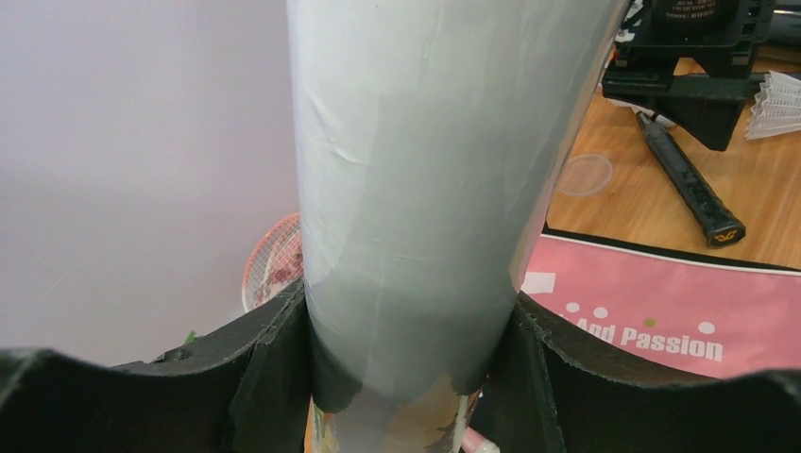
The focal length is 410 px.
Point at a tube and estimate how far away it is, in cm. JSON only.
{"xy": [443, 85], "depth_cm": 5.9}
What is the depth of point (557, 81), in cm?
6.1
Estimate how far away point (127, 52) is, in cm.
53.1
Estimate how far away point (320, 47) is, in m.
0.062
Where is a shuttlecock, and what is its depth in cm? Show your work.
Pixel: (776, 108)
Endpoints: (773, 72), (773, 135)
Size in the image = 135 - 72 = 63 px
Real size ≈ 5.9 cm
Depth = focal length × real size / size in the image = 410 × 5.9 / 63 = 38.4 cm
